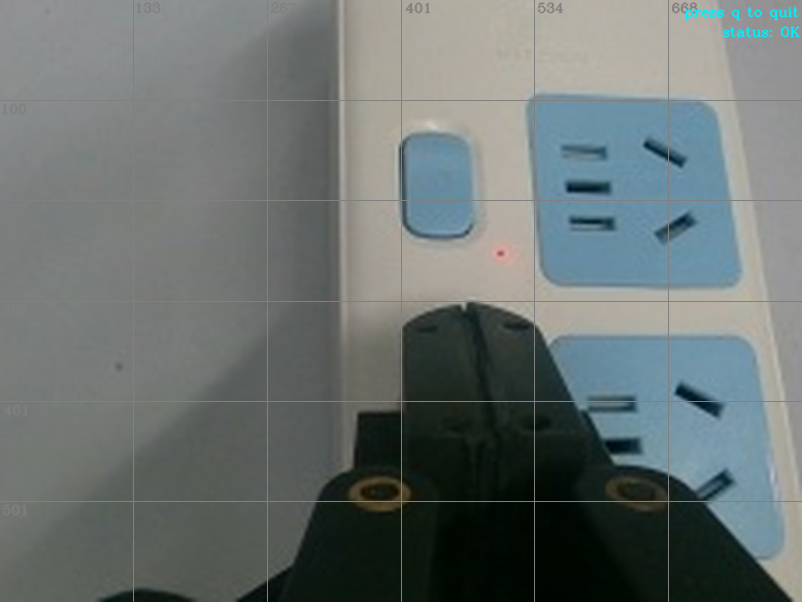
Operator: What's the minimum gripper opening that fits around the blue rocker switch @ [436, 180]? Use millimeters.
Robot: 12 mm
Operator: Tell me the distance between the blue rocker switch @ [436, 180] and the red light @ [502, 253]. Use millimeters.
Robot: 16 mm
